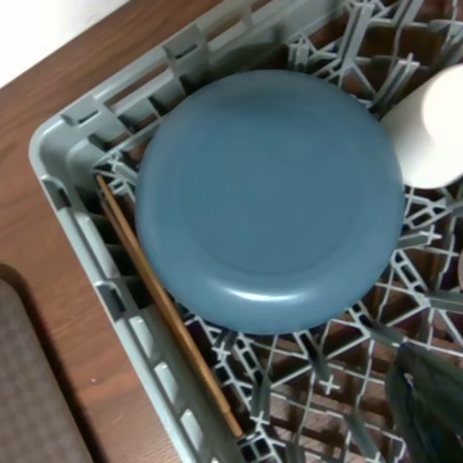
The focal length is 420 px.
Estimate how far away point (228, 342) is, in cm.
35.9
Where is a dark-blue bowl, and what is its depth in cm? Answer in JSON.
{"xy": [270, 187], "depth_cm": 27.2}
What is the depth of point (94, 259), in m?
0.315
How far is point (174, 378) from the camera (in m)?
0.319
